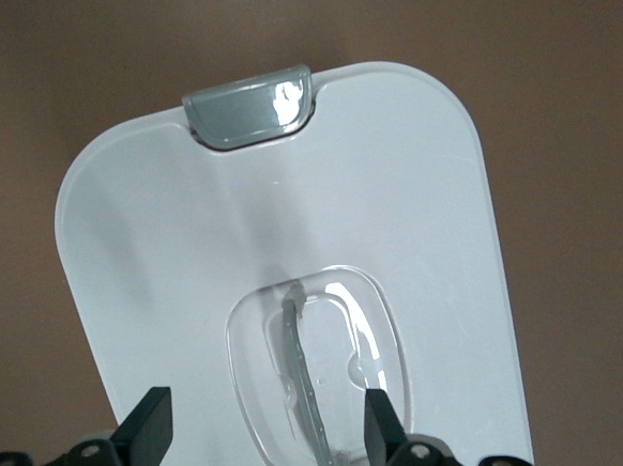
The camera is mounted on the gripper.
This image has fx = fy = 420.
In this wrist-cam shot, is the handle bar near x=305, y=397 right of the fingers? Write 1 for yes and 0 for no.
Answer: 1
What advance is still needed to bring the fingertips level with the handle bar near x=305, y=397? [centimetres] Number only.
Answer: 6.2
